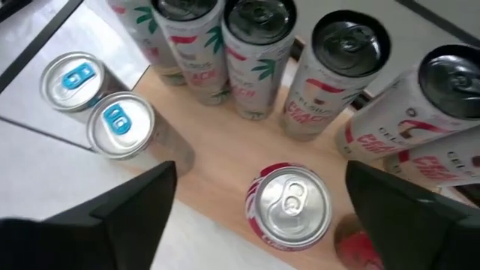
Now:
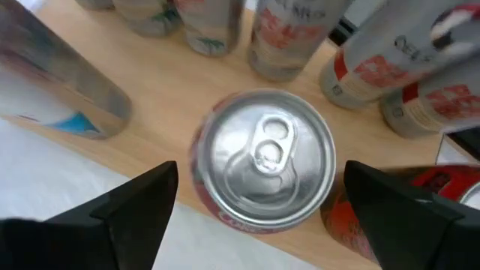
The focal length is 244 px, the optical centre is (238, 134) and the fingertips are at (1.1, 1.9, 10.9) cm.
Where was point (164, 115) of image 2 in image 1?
[218, 163]
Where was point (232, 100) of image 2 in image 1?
[272, 172]
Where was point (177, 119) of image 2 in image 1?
[227, 166]
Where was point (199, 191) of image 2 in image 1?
[251, 223]
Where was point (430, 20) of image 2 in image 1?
[396, 123]
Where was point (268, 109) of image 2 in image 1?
[292, 177]
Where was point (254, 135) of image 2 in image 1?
[284, 192]
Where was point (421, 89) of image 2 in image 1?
[410, 155]
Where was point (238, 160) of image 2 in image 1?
[274, 206]
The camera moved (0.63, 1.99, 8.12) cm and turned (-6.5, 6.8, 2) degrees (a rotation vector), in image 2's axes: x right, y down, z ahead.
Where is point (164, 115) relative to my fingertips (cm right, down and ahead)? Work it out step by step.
Match in image 1: (218, 163)
Lens distortion: small
Corrected for the turn = (218, 163) rotated by (6.5, -6.8, -2) degrees = (189, 137)
Disparity in x = 189 - 164 = 25 px
Pixels from centre = 189 - 238 = -49 px
Depth = (focal length · move right - pixels from centre · move ahead) / disparity = (244 · 0.63 - (-49) · 8.12) / 25 = (153.72 - (-397.88)) / 25 = 551.6 / 25 = 22.1 cm
Right of the camera = (x - centre x) · depth / focal length = (164 - 238) · 22.1 / 244 = -6.7 cm
Down from the camera = (y - centre y) · depth / focal length = (115 - 134) · 22.1 / 244 = -1.7 cm
Offset = (right, down, depth) - fingertips = (-6.7, -1.7, 22.1) - (1.1, 1.9, 10.9) = (-7.8, -3.6, 11.2) cm
If I closed now, would that point be between the fingertips? no
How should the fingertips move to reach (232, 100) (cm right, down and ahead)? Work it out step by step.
Match in image 1: (272, 172)
Lens distortion: small
Corrected for the turn = (272, 172) rotated by (6.5, -6.8, -2) degrees = (243, 143)
Disparity in y = 143 - 100 = 43 px
Pixels from centre = 143 - 134 = 9 px
Depth = (focal length · move down - pixels from centre · move ahead) / disparity = (244 · 1.99 - 9 · 8.12) / 43 = (485.56 - 73.08) / 43 = 412.48 / 43 = 9.6 cm
Right of the camera = (x - centre x) · depth / focal length = (232 - 238) · 9.6 / 244 = -0.2 cm
Down from the camera = (y - centre y) · depth / focal length = (100 - 134) · 9.6 / 244 = -1.3 cm
Offset = (right, down, depth) - fingertips = (-0.2, -1.3, 9.6) - (1.1, 1.9, 10.9) = (-1.3, -3.2, -1.3) cm
If I closed now, would that point be between the fingertips? no
